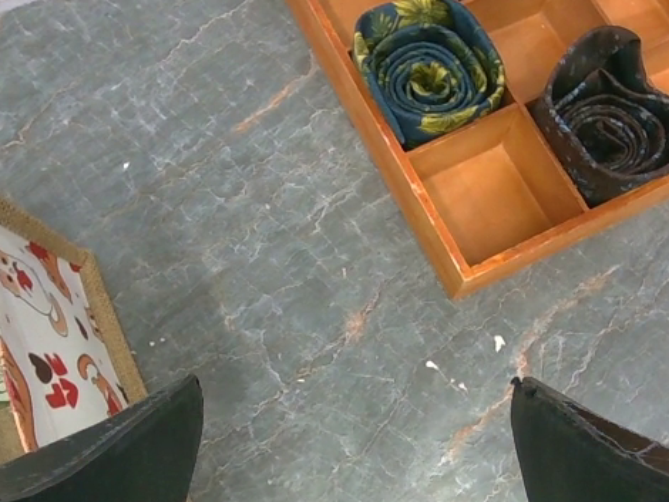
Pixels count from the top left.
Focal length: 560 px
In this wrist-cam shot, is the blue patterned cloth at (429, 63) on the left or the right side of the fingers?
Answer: Right for the blue patterned cloth at (429, 63).
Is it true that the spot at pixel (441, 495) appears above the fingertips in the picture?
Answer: No.
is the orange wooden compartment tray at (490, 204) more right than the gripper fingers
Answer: Yes
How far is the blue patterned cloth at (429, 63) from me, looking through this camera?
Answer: Approximately 14.4 inches.
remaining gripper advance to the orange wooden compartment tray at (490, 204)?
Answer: I'd say 9.1 inches.
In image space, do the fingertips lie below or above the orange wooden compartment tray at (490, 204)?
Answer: The fingertips appear below the orange wooden compartment tray at (490, 204) in the picture.
